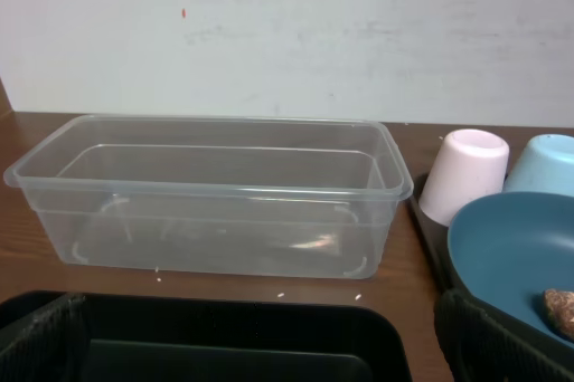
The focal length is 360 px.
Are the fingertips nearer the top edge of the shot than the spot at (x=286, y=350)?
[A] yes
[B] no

A

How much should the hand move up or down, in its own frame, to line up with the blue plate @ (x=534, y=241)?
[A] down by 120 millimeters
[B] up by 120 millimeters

A

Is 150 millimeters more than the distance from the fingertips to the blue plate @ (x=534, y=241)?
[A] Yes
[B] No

B

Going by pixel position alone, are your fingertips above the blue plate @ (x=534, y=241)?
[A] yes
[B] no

B

